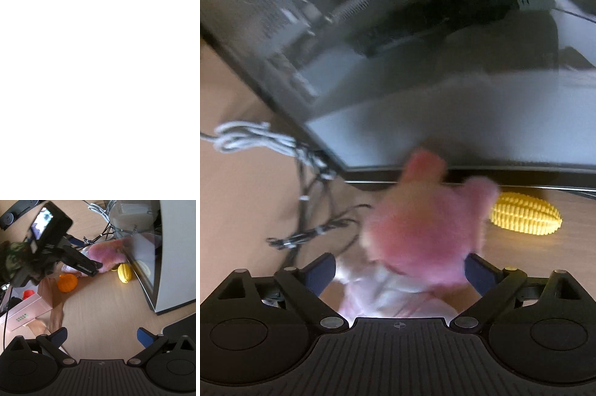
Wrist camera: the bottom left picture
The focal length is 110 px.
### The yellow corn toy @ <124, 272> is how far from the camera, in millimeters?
256 millimeters

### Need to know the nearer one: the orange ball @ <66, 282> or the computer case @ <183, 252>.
The computer case

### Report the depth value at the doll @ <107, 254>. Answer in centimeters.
26.8 centimeters

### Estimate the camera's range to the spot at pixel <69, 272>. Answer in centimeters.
31.1 centimeters

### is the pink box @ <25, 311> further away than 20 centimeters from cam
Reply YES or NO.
YES

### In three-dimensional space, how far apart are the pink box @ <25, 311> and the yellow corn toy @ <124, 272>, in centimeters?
27.3 centimeters

